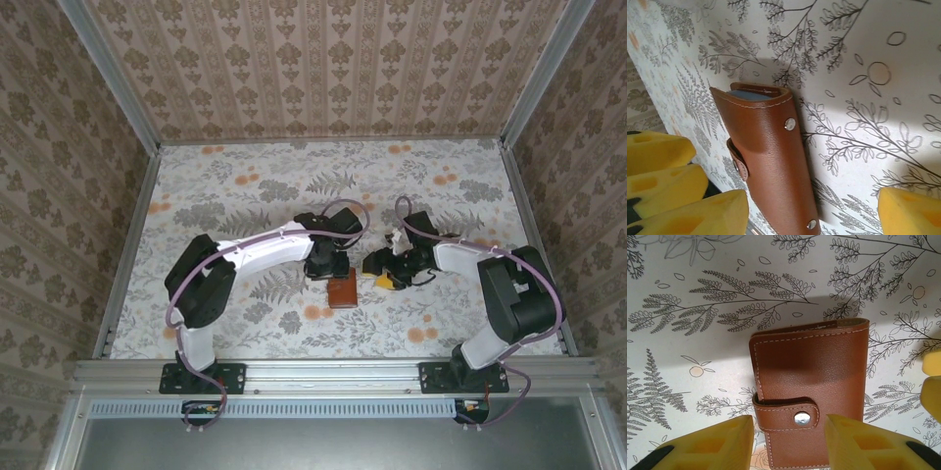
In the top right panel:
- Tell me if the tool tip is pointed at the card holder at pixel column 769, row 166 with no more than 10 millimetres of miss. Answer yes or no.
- no
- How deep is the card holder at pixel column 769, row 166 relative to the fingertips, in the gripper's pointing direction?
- Around 0.032 metres to go.
